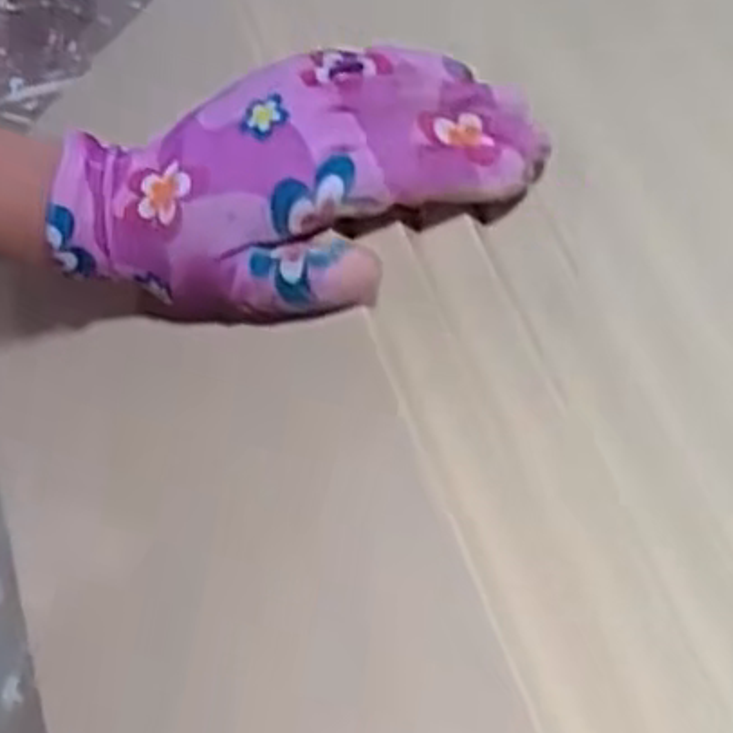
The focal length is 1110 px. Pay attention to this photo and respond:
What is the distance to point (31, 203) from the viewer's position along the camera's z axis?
41.8 cm

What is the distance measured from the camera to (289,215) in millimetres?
409

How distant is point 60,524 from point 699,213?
0.994 ft

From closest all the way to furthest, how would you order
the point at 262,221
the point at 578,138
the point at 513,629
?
the point at 513,629
the point at 262,221
the point at 578,138

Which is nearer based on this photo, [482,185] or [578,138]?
[482,185]

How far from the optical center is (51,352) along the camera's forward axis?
1.662ft

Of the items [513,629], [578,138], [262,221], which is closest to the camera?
[513,629]

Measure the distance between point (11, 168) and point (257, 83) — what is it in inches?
3.95

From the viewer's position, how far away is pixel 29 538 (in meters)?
0.487

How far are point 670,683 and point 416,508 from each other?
97 mm

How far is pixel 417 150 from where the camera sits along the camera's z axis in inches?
16.25

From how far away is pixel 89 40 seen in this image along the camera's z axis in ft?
2.347

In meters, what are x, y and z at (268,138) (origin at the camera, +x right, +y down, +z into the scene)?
(-0.037, -0.084, 0.418)

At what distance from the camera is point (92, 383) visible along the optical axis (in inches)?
19.16

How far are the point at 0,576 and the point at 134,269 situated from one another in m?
0.158

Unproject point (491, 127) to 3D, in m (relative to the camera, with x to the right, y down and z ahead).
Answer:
(0.046, -0.088, 0.427)

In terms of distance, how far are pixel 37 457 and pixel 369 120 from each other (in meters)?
0.214

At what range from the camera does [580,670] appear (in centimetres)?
34.1

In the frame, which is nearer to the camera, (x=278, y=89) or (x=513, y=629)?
(x=513, y=629)

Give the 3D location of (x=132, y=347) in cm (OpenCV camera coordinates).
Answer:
(-10.1, -0.8, 47.2)

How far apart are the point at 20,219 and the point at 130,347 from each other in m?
0.078

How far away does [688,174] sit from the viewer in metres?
0.478

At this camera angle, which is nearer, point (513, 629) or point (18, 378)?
point (513, 629)
